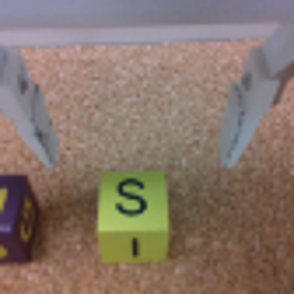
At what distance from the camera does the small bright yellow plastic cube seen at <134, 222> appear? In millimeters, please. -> I'd say 174 millimeters.
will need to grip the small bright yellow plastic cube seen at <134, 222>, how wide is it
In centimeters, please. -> I'd estimate 3.2 centimeters.
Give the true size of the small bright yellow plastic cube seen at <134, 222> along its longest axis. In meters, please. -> It's 0.045 meters long.
